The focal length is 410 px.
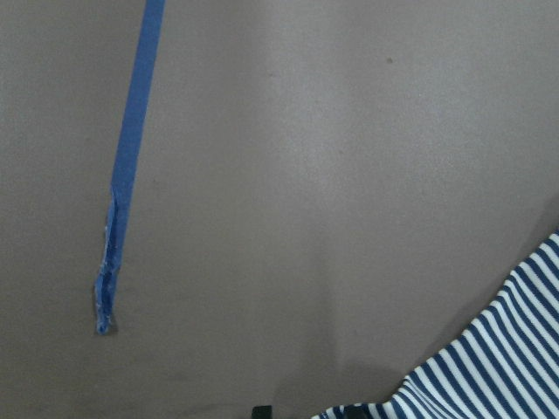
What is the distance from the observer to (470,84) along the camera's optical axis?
8.19 inches

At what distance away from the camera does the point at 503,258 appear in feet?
0.607

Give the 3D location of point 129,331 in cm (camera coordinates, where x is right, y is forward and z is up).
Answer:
(-6.1, 16.5, -4.9)

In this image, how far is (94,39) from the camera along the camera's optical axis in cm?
20.0

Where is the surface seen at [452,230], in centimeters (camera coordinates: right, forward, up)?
(7.9, 18.7, -0.9)

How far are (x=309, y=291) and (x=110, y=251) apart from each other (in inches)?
3.42

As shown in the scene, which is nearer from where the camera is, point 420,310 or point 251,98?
point 420,310

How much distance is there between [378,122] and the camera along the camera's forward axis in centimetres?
19.9

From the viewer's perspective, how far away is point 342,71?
0.672 feet

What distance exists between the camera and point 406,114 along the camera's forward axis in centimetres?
20.1

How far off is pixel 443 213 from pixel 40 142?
187 mm

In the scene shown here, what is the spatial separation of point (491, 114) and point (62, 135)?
20.7 centimetres

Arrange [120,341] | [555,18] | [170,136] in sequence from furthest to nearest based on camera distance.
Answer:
[555,18] → [170,136] → [120,341]

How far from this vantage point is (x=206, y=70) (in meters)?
0.199

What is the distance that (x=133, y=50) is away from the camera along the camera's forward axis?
0.655ft

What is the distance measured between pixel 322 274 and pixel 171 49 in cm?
13.2

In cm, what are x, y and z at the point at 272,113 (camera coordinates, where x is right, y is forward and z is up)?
(-0.3, 19.6, 4.8)

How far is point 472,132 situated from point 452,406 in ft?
0.415

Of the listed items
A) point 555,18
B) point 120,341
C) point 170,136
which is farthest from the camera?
point 555,18

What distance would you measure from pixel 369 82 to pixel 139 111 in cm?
11.3

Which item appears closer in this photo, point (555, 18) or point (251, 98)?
point (251, 98)

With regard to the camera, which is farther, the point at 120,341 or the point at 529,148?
the point at 529,148

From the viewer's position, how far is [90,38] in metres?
0.200
